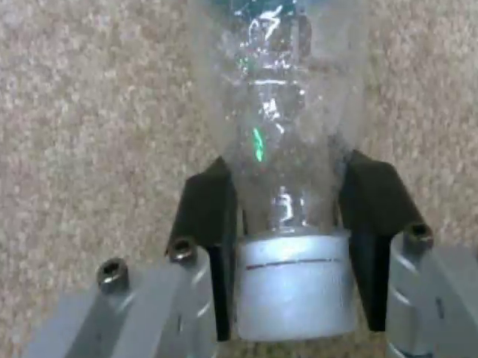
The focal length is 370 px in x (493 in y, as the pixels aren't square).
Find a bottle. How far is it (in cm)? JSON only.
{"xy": [276, 24], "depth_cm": 10.5}
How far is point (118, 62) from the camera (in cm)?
15.1
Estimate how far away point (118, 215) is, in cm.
13.1
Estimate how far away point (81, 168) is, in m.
0.14
